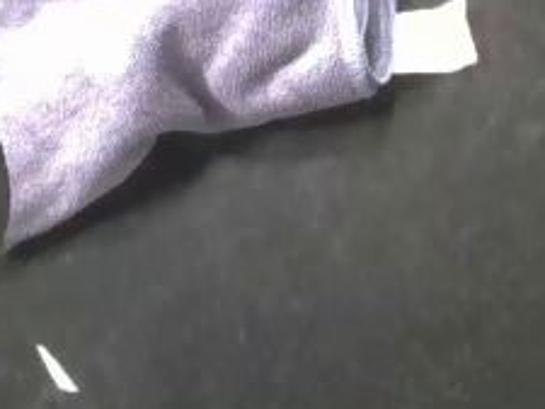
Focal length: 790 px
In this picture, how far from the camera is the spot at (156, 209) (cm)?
27.1 cm

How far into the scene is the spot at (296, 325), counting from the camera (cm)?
24.5 cm

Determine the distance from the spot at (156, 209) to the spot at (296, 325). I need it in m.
0.065 m

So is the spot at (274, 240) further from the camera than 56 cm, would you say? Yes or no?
No

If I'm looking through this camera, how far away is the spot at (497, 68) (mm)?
265 mm

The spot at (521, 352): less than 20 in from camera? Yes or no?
Yes

